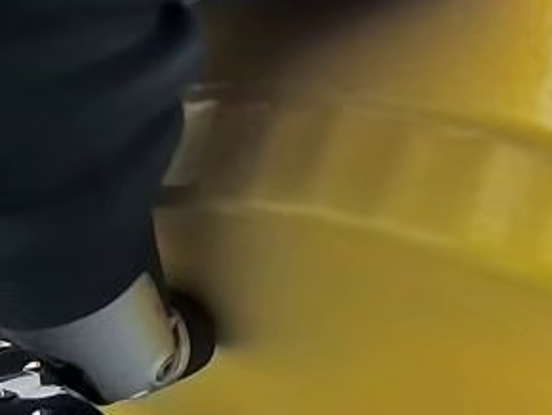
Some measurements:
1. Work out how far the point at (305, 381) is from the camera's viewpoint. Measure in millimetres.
127 mm
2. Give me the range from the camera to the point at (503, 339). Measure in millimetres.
86 mm
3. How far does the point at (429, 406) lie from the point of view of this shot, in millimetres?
115 mm
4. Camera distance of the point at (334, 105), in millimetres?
74 mm
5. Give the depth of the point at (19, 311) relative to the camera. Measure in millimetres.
80 mm
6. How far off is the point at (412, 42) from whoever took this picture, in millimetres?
74 mm
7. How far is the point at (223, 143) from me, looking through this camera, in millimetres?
81 mm
